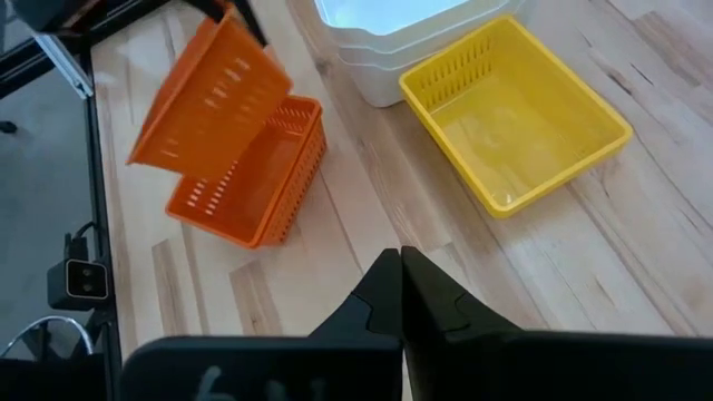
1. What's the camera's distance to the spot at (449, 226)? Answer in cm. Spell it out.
Thirty-four centimetres.
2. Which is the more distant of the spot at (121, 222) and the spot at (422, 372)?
The spot at (121, 222).
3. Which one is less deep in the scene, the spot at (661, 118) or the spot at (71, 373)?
The spot at (661, 118).
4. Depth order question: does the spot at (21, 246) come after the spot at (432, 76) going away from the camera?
Yes.
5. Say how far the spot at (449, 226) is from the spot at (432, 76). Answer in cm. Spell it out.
Fourteen centimetres.
